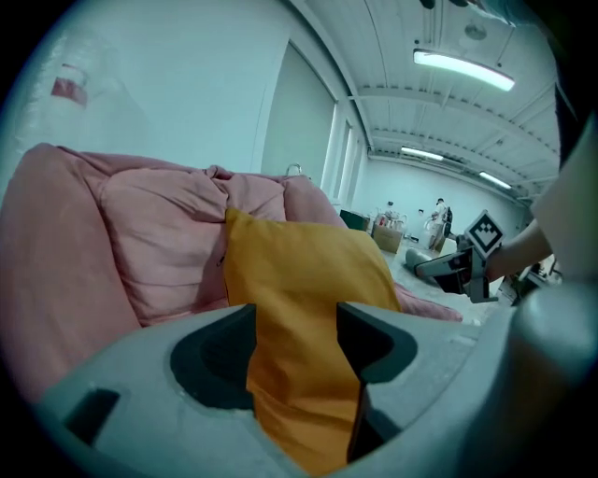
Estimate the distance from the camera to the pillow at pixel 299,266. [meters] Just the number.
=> 0.18
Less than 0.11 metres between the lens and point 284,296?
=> no
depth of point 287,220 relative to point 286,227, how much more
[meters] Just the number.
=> 0.16
